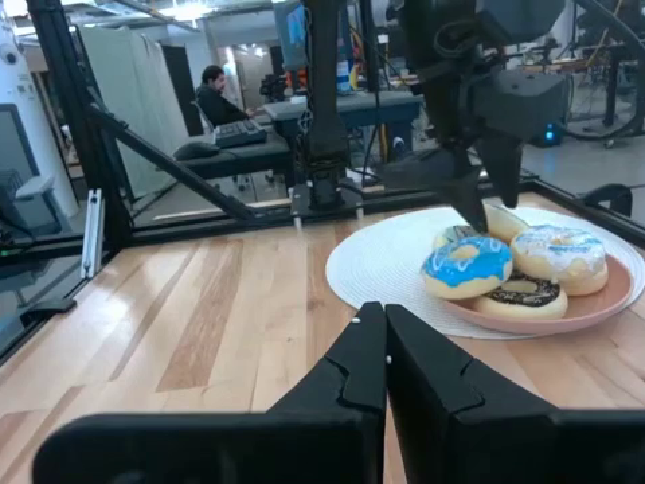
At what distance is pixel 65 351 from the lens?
469 millimetres

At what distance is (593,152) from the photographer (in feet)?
11.689

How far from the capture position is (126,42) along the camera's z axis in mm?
3333

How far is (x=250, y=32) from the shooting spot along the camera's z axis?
11.554ft

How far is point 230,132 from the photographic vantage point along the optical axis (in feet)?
4.209

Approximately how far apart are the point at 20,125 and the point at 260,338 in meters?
2.200

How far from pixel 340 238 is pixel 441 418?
1.971 ft

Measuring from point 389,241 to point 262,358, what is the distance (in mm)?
280

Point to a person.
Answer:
[218,93]

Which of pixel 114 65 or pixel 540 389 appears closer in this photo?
pixel 540 389

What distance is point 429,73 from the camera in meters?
0.348

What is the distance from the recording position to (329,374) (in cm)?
7.0

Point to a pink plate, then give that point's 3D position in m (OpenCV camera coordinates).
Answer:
[610, 303], at (0.259, 0.055, 0.379)

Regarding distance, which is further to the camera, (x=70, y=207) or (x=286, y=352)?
(x=70, y=207)

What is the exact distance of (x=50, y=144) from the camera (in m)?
2.599

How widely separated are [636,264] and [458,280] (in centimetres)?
23.3

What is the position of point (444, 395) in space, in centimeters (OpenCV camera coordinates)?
(1.8, 2.2, 6.3)

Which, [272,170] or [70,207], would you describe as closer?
[272,170]

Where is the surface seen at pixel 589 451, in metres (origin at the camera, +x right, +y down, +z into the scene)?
(0.022, 0.017, 0.035)
